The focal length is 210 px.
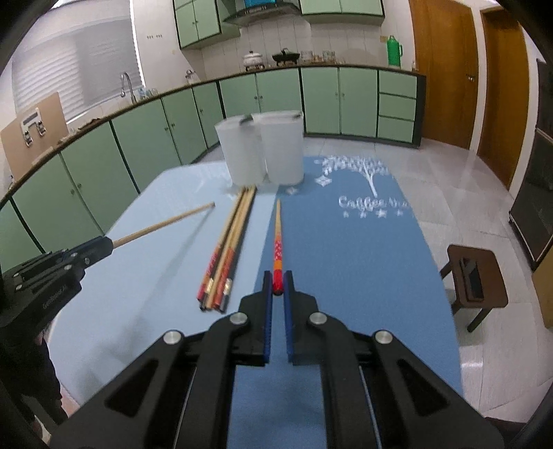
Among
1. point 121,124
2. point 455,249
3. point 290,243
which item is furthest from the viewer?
point 121,124

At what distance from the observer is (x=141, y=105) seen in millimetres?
1159

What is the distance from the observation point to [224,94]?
199.8cm

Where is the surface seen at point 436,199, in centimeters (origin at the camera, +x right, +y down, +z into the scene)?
(103.6, -17.3, 109.1)

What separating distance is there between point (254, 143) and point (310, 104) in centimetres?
184.8

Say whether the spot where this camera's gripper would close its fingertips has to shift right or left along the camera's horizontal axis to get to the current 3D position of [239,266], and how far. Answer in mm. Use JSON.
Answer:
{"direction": "left", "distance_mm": 48}

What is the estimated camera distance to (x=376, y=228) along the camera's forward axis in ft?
0.898

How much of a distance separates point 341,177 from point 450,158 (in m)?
2.072

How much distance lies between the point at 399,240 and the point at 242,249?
0.694ft

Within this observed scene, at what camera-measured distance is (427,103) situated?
166.7 centimetres

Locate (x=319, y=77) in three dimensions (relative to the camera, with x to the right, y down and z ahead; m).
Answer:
(0.396, -1.377, 1.591)

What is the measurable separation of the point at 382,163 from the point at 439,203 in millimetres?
1022

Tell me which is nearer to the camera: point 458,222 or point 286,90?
point 458,222

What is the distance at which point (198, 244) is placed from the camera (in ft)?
0.967

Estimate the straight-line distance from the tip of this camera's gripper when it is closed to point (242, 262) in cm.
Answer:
13.8

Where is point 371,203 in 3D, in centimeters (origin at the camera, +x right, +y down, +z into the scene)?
(15.0, -3.5, 31.6)

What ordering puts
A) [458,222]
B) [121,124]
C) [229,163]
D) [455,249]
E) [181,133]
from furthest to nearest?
[181,133]
[121,124]
[458,222]
[455,249]
[229,163]

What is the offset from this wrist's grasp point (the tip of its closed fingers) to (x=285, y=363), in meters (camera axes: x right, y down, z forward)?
(0.006, 0.087, 0.033)

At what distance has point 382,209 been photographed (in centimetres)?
30.1

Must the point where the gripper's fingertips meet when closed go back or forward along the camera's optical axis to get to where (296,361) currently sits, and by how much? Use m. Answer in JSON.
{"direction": "back", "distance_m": 0.069}

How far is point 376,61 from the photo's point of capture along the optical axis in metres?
1.613

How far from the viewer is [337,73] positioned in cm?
150.4

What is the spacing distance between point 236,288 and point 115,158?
149.9cm

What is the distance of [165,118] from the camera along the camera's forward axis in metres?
1.410

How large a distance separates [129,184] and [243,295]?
153.9 centimetres

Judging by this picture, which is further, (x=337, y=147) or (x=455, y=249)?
(x=337, y=147)

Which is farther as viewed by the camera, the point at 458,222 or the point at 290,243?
the point at 458,222
